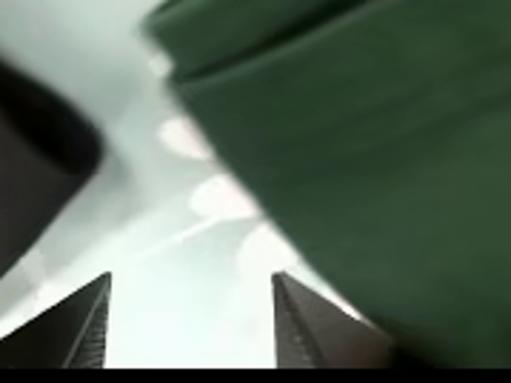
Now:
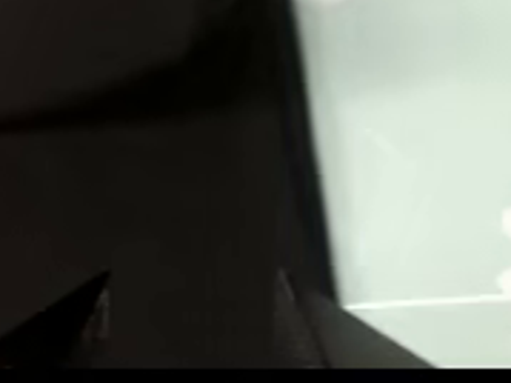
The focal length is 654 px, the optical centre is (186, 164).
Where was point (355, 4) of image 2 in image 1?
out of view
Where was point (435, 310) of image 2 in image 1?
[178, 247]
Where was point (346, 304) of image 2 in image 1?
[110, 267]
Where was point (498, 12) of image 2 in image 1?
out of view
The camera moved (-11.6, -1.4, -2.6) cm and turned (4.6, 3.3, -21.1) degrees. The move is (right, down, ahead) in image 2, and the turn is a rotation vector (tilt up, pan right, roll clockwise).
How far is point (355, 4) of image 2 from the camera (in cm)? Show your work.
Match in image 1: out of view, so can't triangulate
Depth: about 21.9 cm
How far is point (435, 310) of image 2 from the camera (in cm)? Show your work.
Match in image 1: (178, 247)
Lens distortion: small
Corrected for the turn = (178, 247) rotated by (-4.6, -3.3, 21.1) degrees = (101, 285)
Disparity in x = 101 - 435 = -334 px
Pixels from centre = 101 - 186 = -85 px
Depth = (focal length * move right - pixels from centre * move ahead) / disparity = (654 * (-11.6) - (-85) * (-2.6)) / (-334) = (-7586.4 - 221) / (-334) = -7807.4 / (-334) = 23.4 cm
